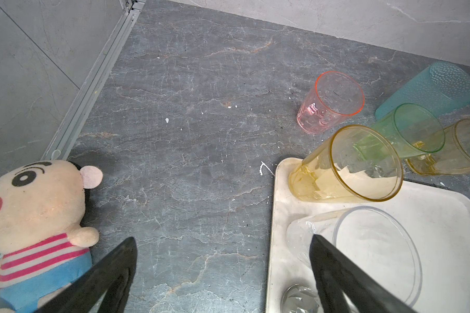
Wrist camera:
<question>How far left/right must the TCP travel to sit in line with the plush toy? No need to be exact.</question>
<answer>Left by 9 in</answer>
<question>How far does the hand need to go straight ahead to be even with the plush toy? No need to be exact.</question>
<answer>4 in</answer>
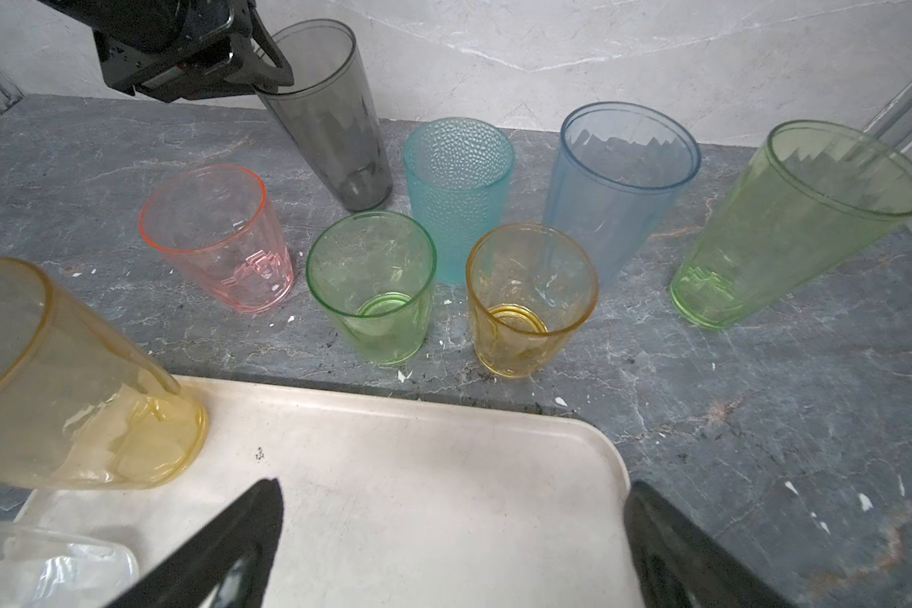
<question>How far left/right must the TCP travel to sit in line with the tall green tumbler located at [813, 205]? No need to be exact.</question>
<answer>Right by 8 in</answer>
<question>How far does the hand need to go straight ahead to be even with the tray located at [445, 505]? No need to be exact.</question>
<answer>3 in</answer>
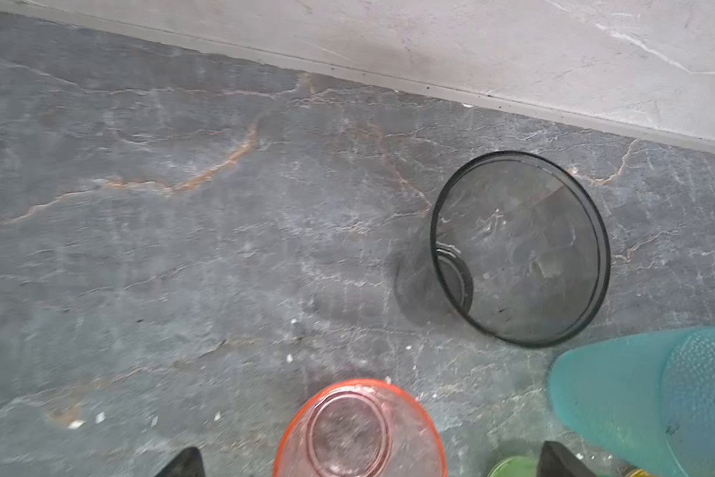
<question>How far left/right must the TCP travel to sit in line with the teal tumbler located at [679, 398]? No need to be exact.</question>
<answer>Right by 6 in</answer>
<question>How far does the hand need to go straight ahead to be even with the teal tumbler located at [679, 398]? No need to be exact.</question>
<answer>3 in</answer>
